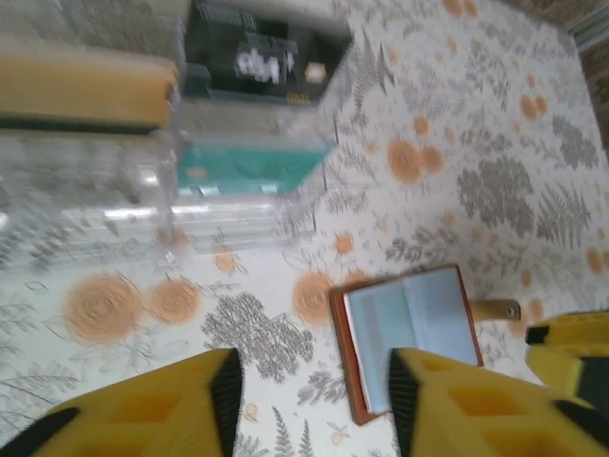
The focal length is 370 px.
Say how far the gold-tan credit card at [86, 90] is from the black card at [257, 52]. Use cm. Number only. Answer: 8.3
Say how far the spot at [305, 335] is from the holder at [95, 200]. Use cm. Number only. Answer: 17.2
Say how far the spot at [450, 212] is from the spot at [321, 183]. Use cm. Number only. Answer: 16.0
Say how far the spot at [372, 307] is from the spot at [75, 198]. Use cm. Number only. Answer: 22.6
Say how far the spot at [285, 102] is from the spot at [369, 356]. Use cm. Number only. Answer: 19.9
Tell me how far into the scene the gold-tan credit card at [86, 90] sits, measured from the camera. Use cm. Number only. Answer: 15.8
